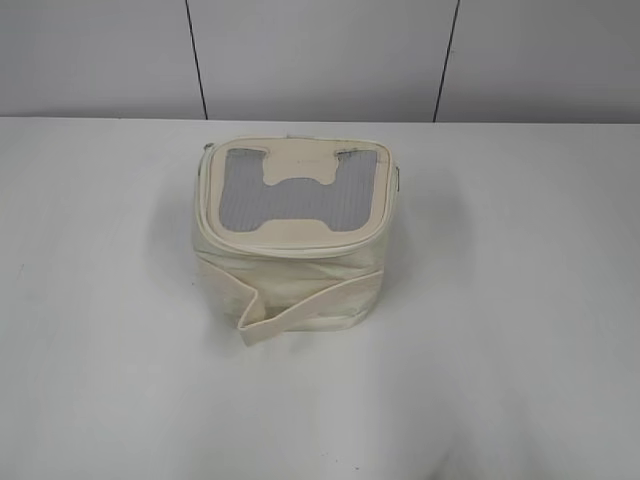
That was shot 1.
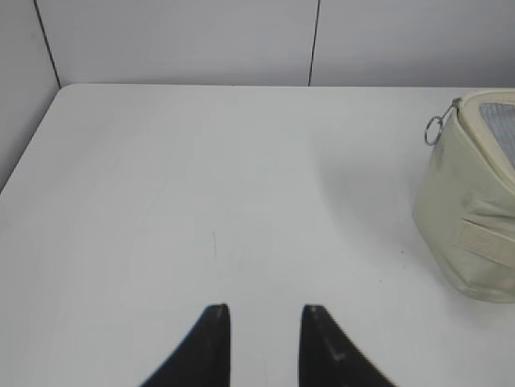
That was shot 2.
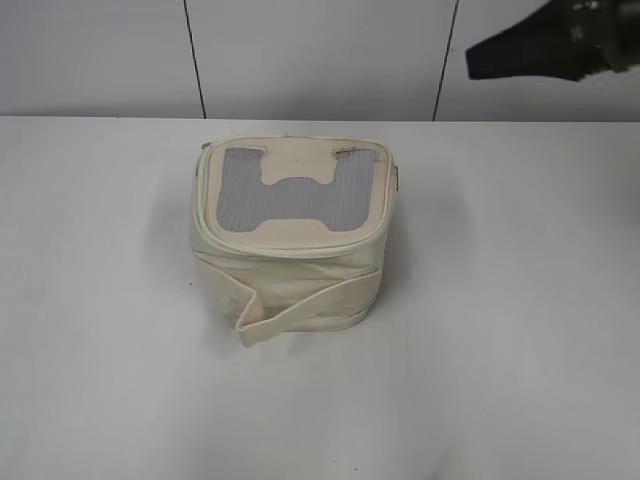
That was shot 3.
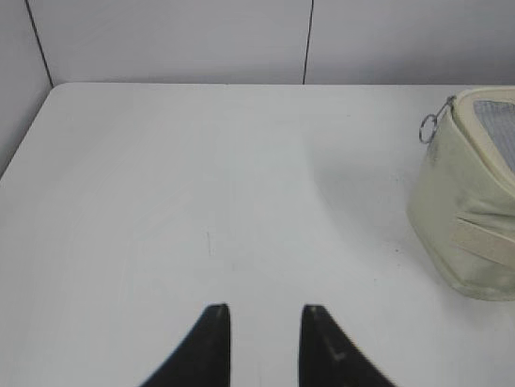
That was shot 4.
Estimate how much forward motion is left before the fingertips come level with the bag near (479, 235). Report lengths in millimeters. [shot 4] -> 257 mm
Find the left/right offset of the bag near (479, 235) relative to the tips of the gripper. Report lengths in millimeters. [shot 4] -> 184 mm to the right
